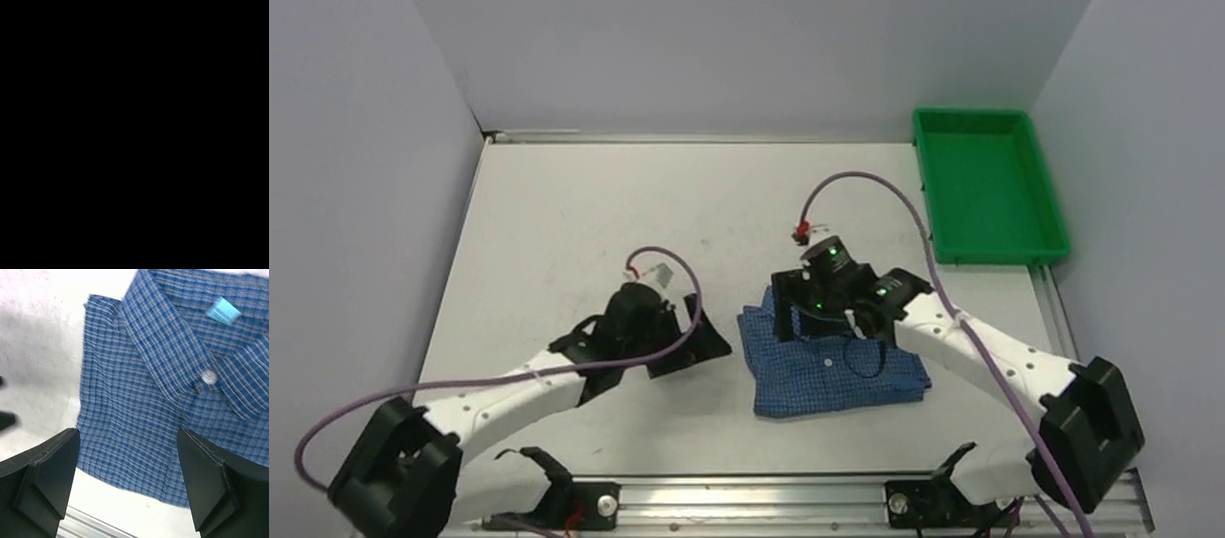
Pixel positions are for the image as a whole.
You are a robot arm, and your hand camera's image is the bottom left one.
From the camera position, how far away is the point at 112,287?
23.0 centimetres

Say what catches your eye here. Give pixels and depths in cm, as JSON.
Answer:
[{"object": "light blue neck label", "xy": [223, 311], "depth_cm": 17.9}]

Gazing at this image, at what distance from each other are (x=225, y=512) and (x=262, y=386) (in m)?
0.142

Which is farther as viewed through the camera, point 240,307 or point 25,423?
point 25,423

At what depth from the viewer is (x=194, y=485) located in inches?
4.51

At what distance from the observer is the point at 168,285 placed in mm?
190

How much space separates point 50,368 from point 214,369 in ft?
0.622

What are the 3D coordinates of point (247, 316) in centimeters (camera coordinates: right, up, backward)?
(9.0, 7.0, -17.8)

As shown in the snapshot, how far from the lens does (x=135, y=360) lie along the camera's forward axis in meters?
0.210

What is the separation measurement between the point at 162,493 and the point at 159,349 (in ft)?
0.499

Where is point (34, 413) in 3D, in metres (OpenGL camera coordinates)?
(-0.134, -0.013, -0.291)

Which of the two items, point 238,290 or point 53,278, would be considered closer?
point 238,290

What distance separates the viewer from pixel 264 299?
171 millimetres

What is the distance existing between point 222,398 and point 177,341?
0.064 meters

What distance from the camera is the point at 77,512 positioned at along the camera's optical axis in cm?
31.6

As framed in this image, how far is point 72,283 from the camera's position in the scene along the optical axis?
0.783 ft

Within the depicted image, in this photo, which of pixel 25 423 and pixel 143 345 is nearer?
pixel 143 345

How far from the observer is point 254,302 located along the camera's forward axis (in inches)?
6.83
